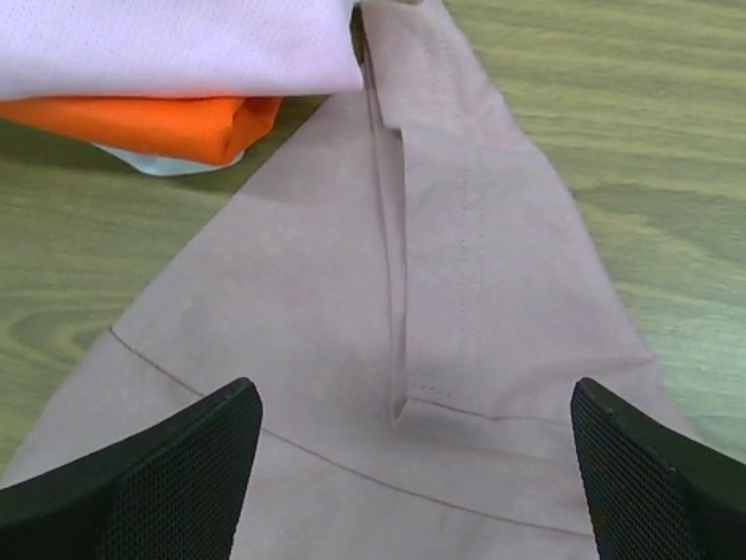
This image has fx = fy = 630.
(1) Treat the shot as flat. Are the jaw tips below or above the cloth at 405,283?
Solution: below
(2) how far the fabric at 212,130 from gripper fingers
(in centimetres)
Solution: 8.9 cm
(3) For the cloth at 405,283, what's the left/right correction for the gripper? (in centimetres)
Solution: left by 0.5 cm
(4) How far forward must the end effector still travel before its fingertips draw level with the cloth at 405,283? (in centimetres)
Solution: 6.8 cm
